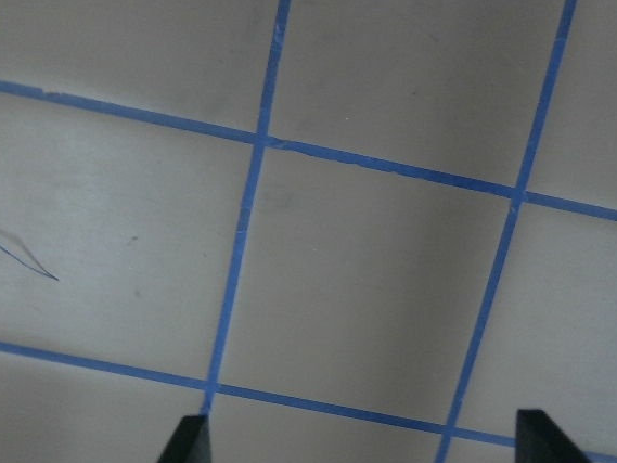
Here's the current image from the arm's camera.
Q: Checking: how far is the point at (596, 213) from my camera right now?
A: 457 millimeters
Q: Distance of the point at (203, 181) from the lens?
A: 454 millimeters
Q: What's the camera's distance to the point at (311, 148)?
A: 449 millimeters
